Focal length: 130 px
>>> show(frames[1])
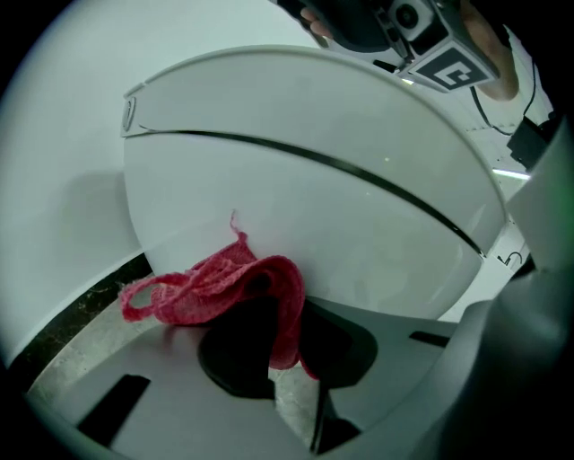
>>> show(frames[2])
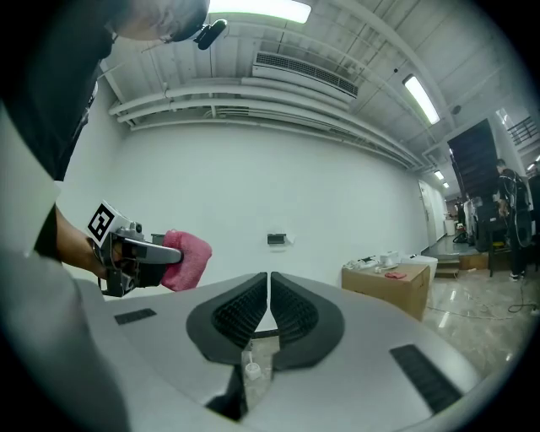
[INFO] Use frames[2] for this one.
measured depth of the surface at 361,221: 1544mm
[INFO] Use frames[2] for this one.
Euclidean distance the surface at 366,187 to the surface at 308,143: 1141mm
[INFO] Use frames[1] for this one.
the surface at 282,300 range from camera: 96mm
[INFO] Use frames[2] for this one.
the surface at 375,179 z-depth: 1818mm
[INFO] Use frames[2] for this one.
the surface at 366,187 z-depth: 1712mm
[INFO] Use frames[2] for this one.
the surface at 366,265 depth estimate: 1197mm
